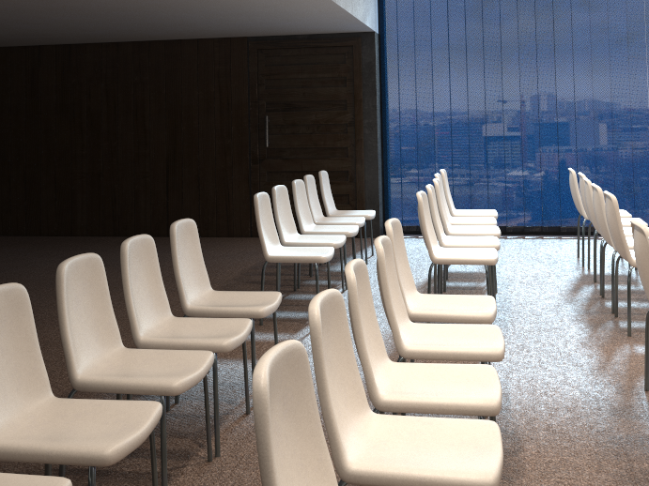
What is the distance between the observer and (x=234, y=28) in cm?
894

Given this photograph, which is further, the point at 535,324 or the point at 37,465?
the point at 535,324

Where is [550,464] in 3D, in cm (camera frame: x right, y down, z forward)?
(93, 89, 363)

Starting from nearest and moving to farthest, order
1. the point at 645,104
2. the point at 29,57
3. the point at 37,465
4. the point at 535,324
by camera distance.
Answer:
1. the point at 37,465
2. the point at 535,324
3. the point at 645,104
4. the point at 29,57

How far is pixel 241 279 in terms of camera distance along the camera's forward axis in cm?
766

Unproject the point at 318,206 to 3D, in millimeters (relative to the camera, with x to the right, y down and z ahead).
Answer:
(-55, -352, 8086)

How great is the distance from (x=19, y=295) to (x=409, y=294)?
85.6 inches

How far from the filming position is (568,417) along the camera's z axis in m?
4.13

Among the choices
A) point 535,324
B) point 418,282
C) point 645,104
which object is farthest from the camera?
point 645,104

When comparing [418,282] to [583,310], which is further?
[418,282]

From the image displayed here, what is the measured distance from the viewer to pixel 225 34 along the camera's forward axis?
9.53 m

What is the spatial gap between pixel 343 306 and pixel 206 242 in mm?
7289

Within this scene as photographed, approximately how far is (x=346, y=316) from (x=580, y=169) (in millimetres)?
7436

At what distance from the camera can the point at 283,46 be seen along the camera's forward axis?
9.79 m

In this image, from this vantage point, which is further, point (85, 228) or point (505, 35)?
point (85, 228)

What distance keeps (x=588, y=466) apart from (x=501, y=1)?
6983 mm

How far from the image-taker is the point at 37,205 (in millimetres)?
10724

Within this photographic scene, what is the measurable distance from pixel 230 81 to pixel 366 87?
1.70 m

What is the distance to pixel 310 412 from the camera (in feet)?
7.20

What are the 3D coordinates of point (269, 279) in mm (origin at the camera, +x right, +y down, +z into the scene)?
(-498, 311, 7633)

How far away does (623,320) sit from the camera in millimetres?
5891

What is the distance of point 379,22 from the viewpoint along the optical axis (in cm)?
985

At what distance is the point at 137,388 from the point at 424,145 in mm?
7104
